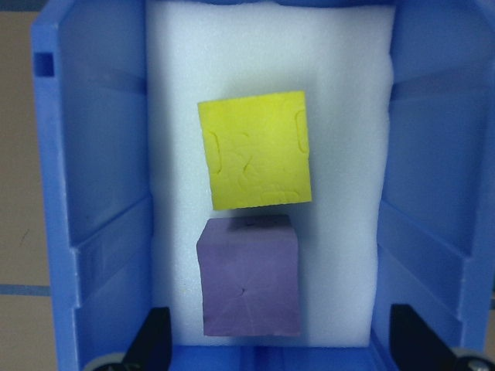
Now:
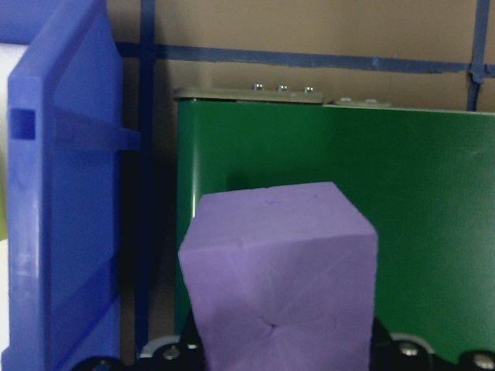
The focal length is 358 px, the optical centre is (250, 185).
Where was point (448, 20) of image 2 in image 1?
out of view
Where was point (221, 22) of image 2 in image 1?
out of view
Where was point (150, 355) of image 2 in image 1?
on the gripper
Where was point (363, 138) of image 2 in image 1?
out of view
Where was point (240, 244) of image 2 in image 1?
moved
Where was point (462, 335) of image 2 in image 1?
out of view
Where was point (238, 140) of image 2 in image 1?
out of view
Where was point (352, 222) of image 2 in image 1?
moved
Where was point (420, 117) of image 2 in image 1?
out of view
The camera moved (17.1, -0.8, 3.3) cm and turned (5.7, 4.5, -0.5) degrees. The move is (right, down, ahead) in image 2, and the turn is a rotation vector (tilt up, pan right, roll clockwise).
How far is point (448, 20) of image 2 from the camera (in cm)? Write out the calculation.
In image 1: out of view, so can't triangulate
Depth by eye: about 26.2 cm
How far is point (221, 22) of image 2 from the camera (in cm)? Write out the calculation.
In image 1: out of view, so can't triangulate
Depth by eye: about 25.5 cm
